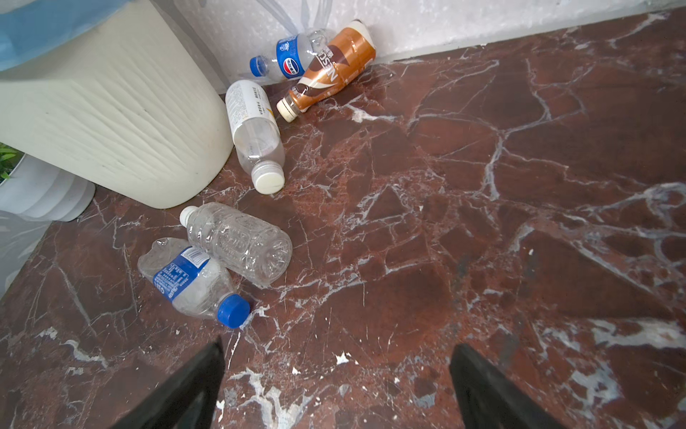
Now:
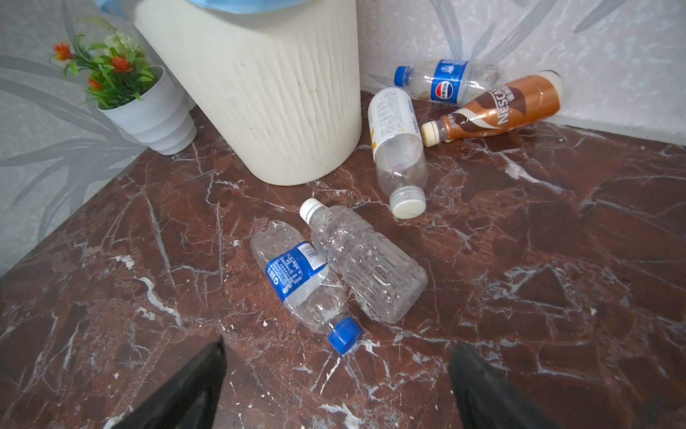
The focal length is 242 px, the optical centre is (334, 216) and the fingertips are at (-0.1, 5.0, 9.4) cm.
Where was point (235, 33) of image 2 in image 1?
[20, 87]
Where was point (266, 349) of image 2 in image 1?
[180, 352]
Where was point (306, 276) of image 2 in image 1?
[192, 276]
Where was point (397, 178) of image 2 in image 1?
[255, 160]
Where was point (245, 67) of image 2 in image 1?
[53, 114]
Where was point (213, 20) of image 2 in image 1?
out of view
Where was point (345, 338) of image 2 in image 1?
[229, 313]
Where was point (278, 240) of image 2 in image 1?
[163, 255]
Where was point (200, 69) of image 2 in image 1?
[12, 130]
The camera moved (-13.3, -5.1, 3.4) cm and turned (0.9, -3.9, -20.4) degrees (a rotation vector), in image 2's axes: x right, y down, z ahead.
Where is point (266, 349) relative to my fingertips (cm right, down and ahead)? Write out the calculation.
Same point in image 1: (180, 352)
Lens distortion: small
Corrected for the turn = (180, 352) rotated by (-0.9, 3.9, 20.4) degrees = (165, 293)
Shift in x = 165 - 266 = -101 px
Pixels from centre = 165 - 334 = -169 px
Depth = (focal length * move right - pixels from centre * move ahead) / shift = (242 * (-13.3) - (-169) * 3.4) / (-101) = (-3218.6 - (-574.6)) / (-101) = -2644 / (-101) = 26.2 cm
Right of the camera ≈ -7.4 cm
Down from the camera ≈ 13.5 cm
Offset = (right, down, depth) - fingertips = (-7.4, 13.5, 26.2) - (-0.1, 5.0, 9.4) = (-7.3, 8.5, 16.8) cm
Between the fingers? no
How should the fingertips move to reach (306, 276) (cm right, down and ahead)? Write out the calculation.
Same point in image 1: (192, 276)
Lens distortion: small
Corrected for the turn = (192, 276) rotated by (-0.9, 3.9, 20.4) degrees = (201, 229)
Shift in x = 201 - 306 = -105 px
Pixels from centre = 201 - 334 = -133 px
Depth = (focal length * move right - pixels from centre * move ahead) / shift = (242 * (-13.3) - (-133) * 3.4) / (-105) = (-3218.6 - (-452.2)) / (-105) = -2766.4 / (-105) = 26.3 cm
Right of the camera ≈ -3.0 cm
Down from the camera ≈ 6.2 cm
Offset = (right, down, depth) - fingertips = (-3.0, 6.2, 26.3) - (-0.1, 5.0, 9.4) = (-2.9, 1.2, 16.9) cm
Between the fingers? no
